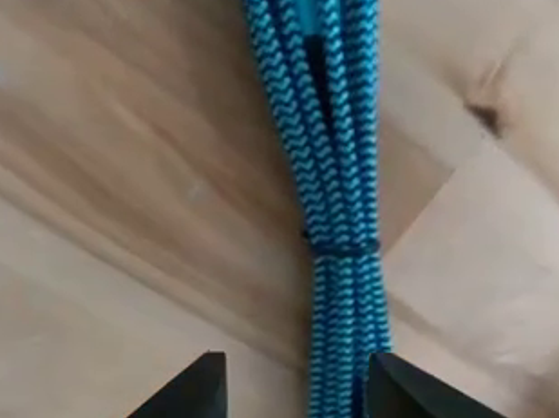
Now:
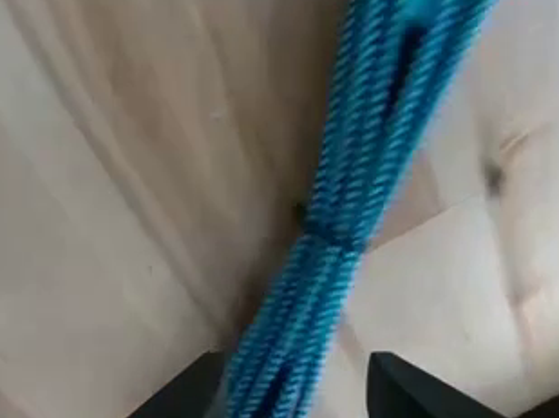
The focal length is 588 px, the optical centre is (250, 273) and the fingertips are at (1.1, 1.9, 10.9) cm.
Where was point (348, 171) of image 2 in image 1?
[323, 188]
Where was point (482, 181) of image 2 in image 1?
[480, 124]
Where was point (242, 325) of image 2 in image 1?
[308, 355]
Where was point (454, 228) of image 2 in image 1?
[474, 179]
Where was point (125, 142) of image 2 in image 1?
[131, 246]
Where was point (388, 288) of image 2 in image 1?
[434, 262]
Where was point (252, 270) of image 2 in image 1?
[296, 304]
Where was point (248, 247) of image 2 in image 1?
[282, 285]
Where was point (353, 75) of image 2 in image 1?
[285, 105]
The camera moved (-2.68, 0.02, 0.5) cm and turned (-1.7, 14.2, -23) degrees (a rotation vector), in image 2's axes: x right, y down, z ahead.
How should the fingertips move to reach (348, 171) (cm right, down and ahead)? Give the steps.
Same point in image 1: (323, 188)
Lens distortion: small
With the camera's turn undone = (323, 188) rotated by (1.7, -14.2, 23) degrees = (211, 177)
Parallax in x = 211 - 348 = -137 px
Pixels from centre = 211 - 250 = -39 px
Depth = (focal length * move right - pixels from centre * move ahead) / parallax = (588 * (-2.68) - (-39) * 0.5) / (-137) = (-1575.84 - (-19.5)) / (-137) = -1556.34 / (-137) = 11.4 cm
Right of the camera = (x - centre x) * depth / focal length = (348 - 250) * 11.4 / 588 = 1.9 cm
Down from the camera = (y - centre y) * depth / focal length = (171 - 273) * 11.4 / 588 = -2.0 cm
From the fingertips = (right, down, depth) - fingertips = (1.9, -2.0, 11.4) - (1.1, 1.9, 10.9) = (0.8, -3.9, 0.5) cm
Between the fingers? no
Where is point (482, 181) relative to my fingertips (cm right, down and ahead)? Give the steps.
Same point in image 1: (480, 124)
Lens distortion: small
With the camera's turn undone = (480, 124) rotated by (1.7, -14.2, 23) degrees = (368, 185)
Parallax in x = 368 - 482 = -114 px
Pixels from centre = 368 - 250 = 118 px
Depth = (focal length * move right - pixels from centre * move ahead) / parallax = (588 * (-2.68) - 118 * 0.5) / (-114) = (-1575.84 - 59) / (-114) = -1634.84 / (-114) = 14.3 cm
Right of the camera = (x - centre x) * depth / focal length = (482 - 250) * 14.3 / 588 = 5.6 cm
Down from the camera = (y - centre y) * depth / focal length = (181 - 273) * 14.3 / 588 = -2.2 cm
From the fingertips = (right, down, depth) - fingertips = (5.6, -2.2, 14.3) - (1.1, 1.9, 10.9) = (4.5, -4.1, 3.4) cm
Between the fingers? no
